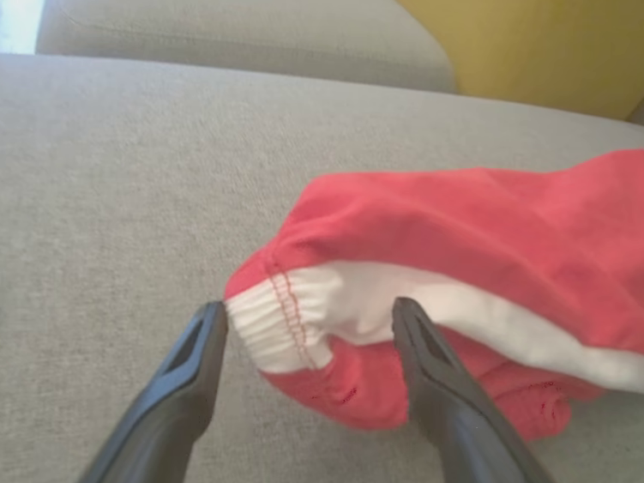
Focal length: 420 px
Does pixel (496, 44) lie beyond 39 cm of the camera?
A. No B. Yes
B.
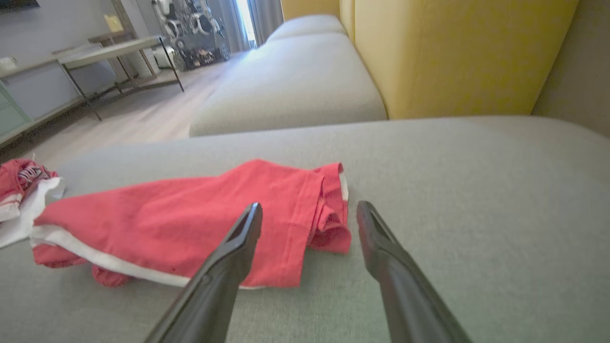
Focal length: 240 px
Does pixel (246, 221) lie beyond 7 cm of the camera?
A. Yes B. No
A.
